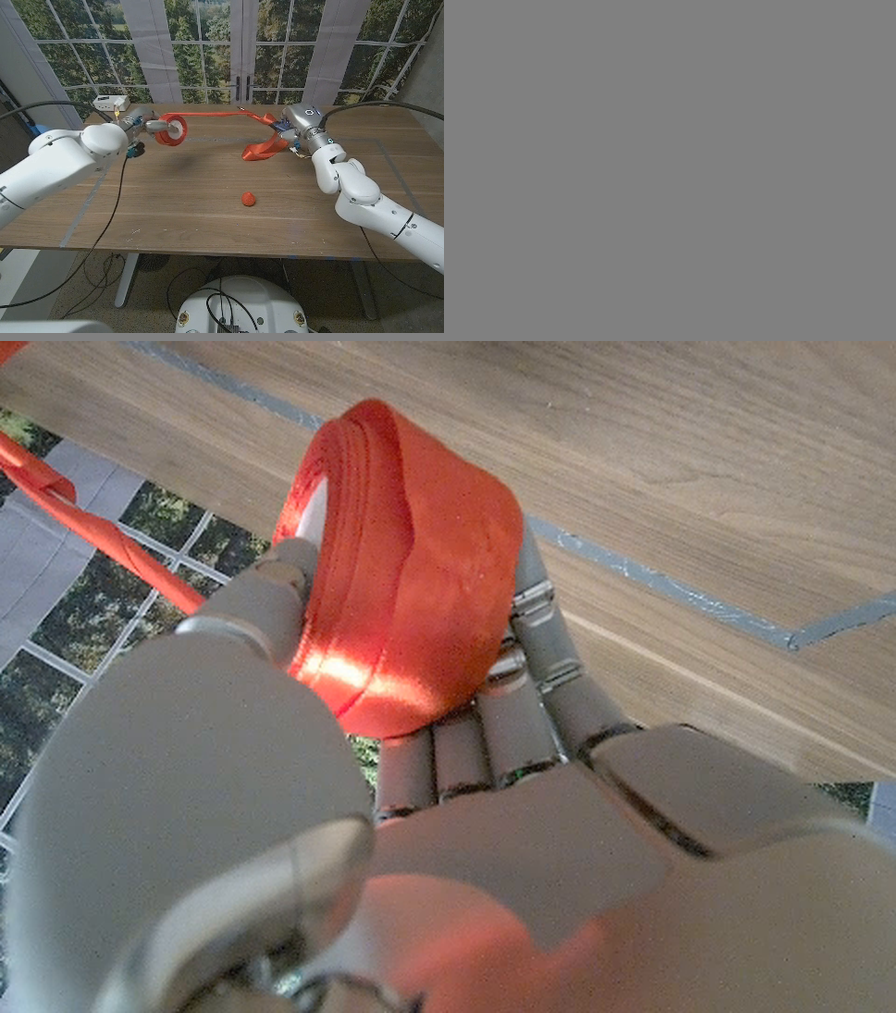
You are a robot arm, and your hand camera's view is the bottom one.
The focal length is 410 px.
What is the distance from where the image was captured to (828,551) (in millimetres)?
276

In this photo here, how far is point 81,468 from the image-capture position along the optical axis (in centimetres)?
58.8

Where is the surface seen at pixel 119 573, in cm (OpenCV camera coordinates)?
(-47.9, -13.8, 55.5)

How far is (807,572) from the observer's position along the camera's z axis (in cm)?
29.5

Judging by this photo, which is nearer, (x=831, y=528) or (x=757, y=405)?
(x=757, y=405)

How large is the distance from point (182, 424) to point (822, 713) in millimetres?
691

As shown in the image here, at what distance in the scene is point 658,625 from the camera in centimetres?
40.4

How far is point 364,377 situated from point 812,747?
0.538 metres

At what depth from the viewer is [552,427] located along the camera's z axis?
0.897ft

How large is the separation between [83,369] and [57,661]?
1.079ft

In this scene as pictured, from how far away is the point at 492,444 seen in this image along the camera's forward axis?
30.2cm

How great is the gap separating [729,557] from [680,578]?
3.7 cm

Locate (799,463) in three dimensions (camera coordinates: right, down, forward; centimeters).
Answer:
(18.0, -10.1, 24.0)

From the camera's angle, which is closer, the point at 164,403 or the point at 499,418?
the point at 499,418

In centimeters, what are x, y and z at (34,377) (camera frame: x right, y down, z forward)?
(-51.9, -34.6, 47.3)

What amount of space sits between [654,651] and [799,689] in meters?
0.114

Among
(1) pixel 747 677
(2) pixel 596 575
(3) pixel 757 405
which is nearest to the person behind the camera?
(3) pixel 757 405

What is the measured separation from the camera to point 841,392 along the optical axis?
20.8 cm

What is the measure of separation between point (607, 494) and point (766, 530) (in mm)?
94

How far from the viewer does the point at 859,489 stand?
241 mm

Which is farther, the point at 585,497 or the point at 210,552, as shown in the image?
the point at 210,552

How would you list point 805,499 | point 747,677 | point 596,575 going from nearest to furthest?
point 805,499 < point 596,575 < point 747,677

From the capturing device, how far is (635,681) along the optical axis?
20.06 inches
